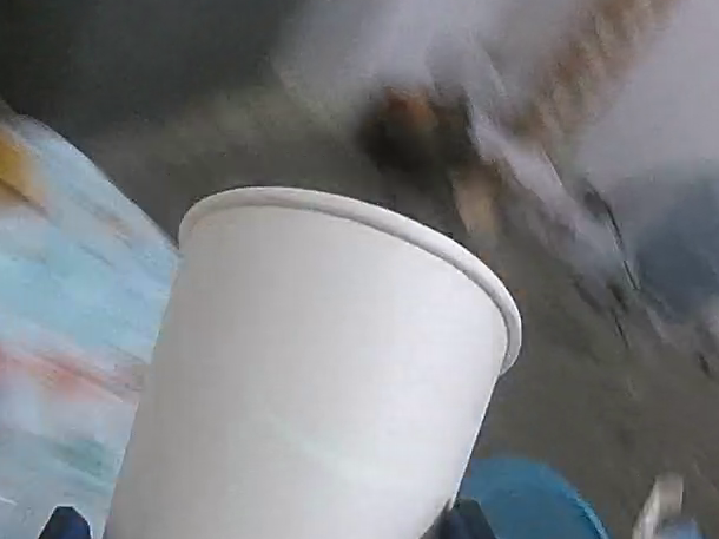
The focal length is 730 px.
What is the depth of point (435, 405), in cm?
10.0
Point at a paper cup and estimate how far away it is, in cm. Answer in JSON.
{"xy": [332, 349], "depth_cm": 9.5}
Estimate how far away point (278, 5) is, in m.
1.329
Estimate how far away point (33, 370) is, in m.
0.357
